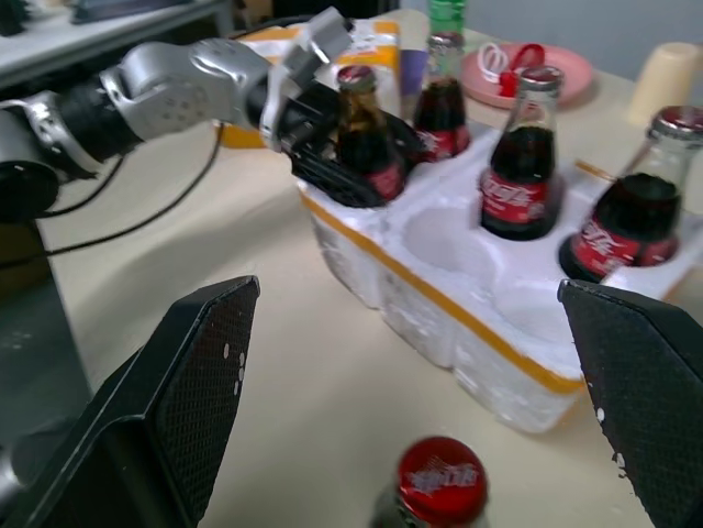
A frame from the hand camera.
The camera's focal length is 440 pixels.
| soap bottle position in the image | soap bottle not found |
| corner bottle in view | yes |
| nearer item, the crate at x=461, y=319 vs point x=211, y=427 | point x=211, y=427 |
